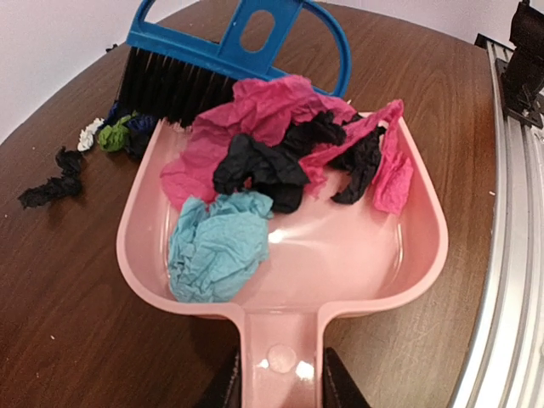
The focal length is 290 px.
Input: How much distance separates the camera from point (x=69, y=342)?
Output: 17.5 cm.
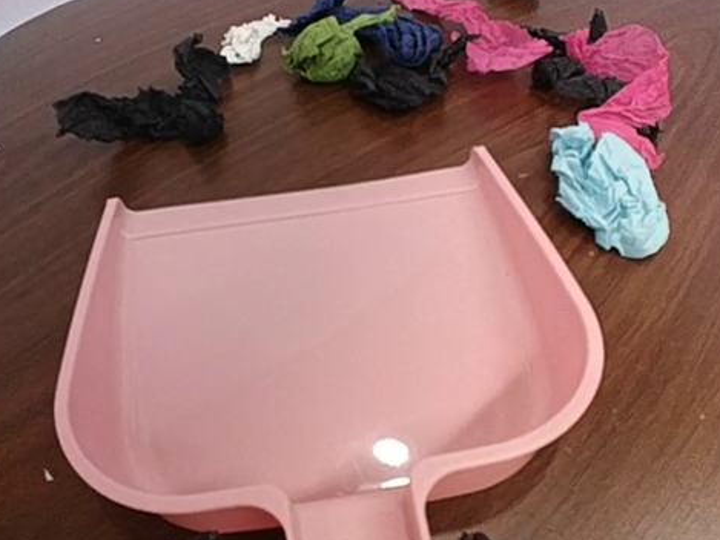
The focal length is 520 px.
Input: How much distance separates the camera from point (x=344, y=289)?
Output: 16.3 cm.
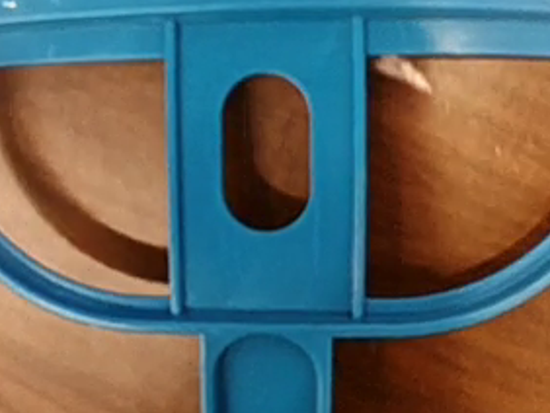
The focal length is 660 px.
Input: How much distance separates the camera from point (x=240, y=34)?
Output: 8.0 cm.
